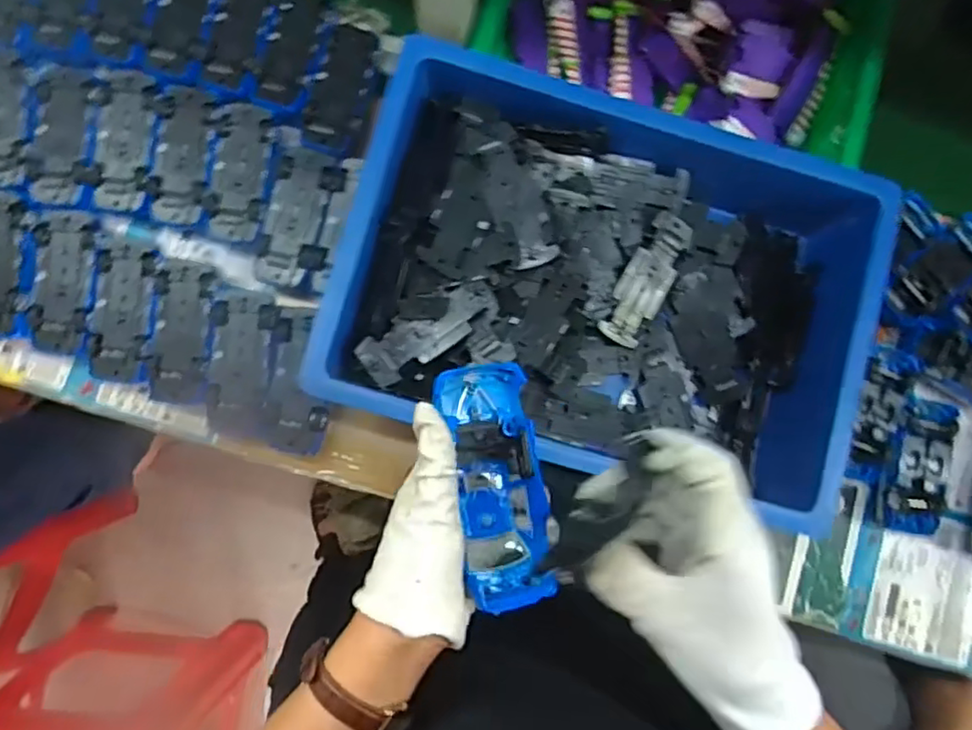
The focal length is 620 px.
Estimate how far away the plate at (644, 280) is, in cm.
58.1
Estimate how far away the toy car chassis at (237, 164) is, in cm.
57.4
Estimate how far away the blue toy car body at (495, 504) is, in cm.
36.2
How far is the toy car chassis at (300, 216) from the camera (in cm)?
57.3
